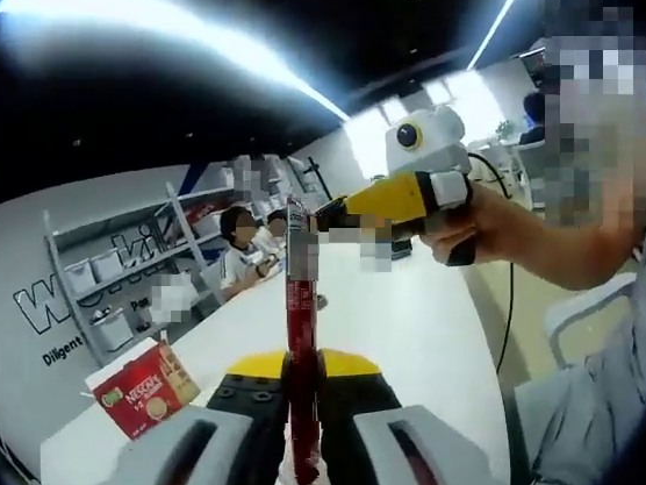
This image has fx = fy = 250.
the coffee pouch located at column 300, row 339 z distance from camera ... 0.103 metres.
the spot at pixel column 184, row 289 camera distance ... 2.250 metres.
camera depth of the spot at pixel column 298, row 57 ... 2.367 metres.
